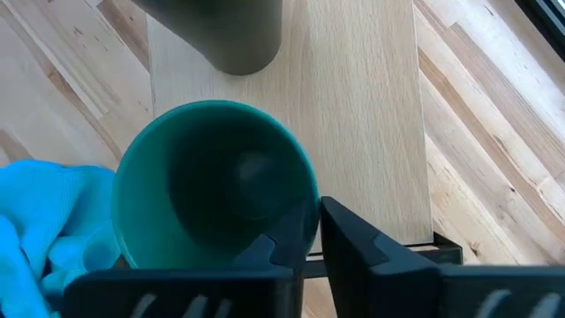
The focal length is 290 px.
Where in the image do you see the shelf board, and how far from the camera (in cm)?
(371, 105), 20.9 cm

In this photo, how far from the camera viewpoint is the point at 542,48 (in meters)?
0.349

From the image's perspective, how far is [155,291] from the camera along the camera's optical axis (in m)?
0.035

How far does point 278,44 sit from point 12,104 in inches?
14.89

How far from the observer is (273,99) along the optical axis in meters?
0.211

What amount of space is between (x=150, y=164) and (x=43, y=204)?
34.3cm

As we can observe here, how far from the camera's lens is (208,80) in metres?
0.212

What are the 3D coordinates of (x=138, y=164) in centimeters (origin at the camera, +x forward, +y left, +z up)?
(10.1, 5.3, -0.2)

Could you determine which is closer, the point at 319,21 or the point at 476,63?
the point at 319,21

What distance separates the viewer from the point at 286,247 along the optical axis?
66 mm

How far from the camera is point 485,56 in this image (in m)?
0.351

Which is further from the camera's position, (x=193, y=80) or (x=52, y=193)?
(x=52, y=193)

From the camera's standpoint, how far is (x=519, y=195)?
35.1 cm

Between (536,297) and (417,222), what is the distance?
0.609 ft

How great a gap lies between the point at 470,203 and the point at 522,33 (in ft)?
0.718

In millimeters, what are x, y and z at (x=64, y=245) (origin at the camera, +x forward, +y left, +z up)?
(332, 263, -100)

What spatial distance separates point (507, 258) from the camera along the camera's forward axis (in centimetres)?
35.3

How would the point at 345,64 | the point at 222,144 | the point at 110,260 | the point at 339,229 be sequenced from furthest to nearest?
the point at 110,260 → the point at 345,64 → the point at 222,144 → the point at 339,229
